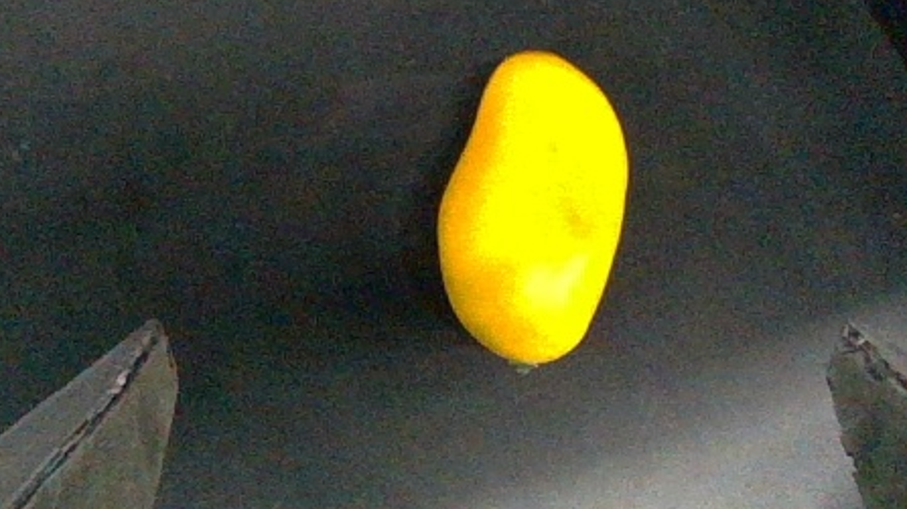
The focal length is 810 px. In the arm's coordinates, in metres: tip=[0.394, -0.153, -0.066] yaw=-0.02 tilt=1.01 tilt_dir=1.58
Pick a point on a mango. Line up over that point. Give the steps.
Mango: pixel (532, 203)
Spot straight below the gripper: (456, 500)
Error right in the picture ≈ 0.024 m
Error up in the picture ≈ 0.087 m
Picture right, in the arm's axes = (cos(yaw), sin(yaw)) = (cos(-0.02), sin(-0.02)) = (1.000, -0.020)
Picture up, in the arm's axes = (-sin(yaw), cos(yaw)) = (0.020, 1.000)
Move = error right * picture right + error up * picture up = 0.024 * (1.000, -0.020) + 0.087 * (0.020, 1.000) = (0.026, 0.087) m
Target = tip + move = (0.394, -0.153) + (0.026, 0.087) = (0.420, -0.066) m
Distance to move = sqrt(0.026^2 + 0.087^2) = 0.091 m
Lined up before the move (within 0.02 m)? 0.091 >= 0.02, so no
